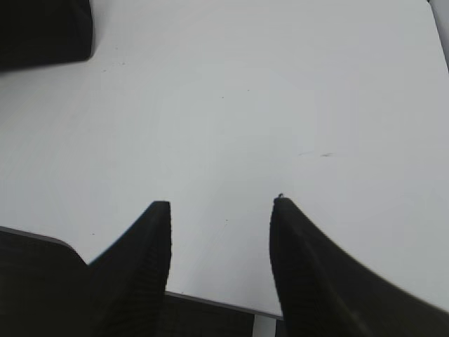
Straight-line range from the fingertips to the bag @ [41, 31]: 386 mm.
